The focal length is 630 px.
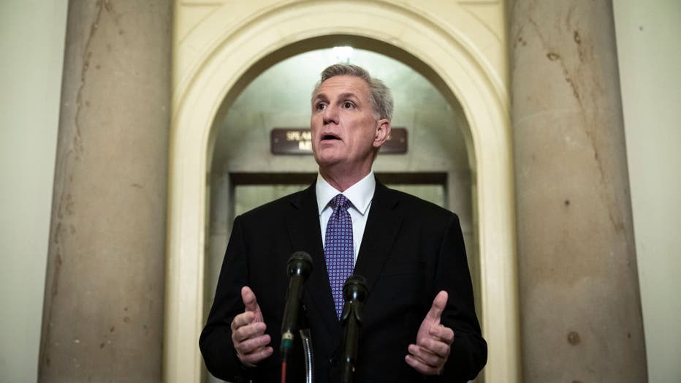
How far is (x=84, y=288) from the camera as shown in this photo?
10.4 feet

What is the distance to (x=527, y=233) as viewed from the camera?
332 cm

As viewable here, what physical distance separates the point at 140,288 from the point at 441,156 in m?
3.40

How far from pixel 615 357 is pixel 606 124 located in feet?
3.85

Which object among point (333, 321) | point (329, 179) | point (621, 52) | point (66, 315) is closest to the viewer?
point (333, 321)

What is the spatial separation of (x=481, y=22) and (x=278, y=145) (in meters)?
2.55

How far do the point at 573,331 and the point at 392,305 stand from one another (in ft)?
5.07

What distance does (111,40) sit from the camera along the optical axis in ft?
11.4

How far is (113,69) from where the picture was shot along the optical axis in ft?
11.2

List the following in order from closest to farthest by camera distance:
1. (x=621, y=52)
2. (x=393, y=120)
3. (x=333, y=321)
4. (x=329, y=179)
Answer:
(x=333, y=321) < (x=329, y=179) < (x=621, y=52) < (x=393, y=120)

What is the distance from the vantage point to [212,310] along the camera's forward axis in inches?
83.3

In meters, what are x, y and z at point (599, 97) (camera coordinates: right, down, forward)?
(1.36, -0.49, 3.34)

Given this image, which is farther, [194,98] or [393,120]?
[393,120]

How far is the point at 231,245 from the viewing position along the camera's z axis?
7.24ft

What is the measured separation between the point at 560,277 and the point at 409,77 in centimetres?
332

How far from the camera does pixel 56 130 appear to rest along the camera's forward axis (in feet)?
12.2

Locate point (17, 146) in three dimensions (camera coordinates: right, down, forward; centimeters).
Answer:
(-188, -26, 369)

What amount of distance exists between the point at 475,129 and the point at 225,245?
2.85 meters

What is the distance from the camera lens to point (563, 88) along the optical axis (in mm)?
3363

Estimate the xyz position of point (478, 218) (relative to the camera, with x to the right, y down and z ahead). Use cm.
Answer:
(82, 16, 373)

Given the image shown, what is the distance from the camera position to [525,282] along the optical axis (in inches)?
130

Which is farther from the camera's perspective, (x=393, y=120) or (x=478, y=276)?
(x=393, y=120)

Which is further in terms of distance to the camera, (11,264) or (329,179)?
(11,264)
